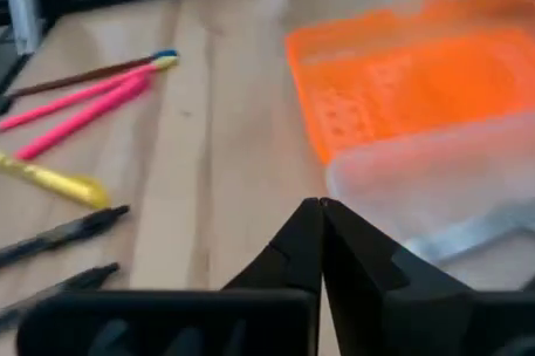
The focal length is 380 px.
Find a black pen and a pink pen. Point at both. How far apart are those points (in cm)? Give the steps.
Black pen: pixel (86, 227), depth ~ 24.5 cm
Pink pen: pixel (135, 84), depth ~ 36.4 cm
Offset in the image plane ~ 11.2 cm
Depth offset = 36.4 - 24.5 = 11.9 cm
Straight-line distance = sqrt(offset in the image plane**2 + depth offset**2) = sqrt(11.2**2 + 11.9**2) = 16.3 cm
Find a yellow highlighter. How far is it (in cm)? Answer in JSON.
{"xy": [81, 187], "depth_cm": 26.8}
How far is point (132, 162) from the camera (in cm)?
29.4
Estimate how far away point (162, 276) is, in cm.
21.7
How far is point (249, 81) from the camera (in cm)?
35.2
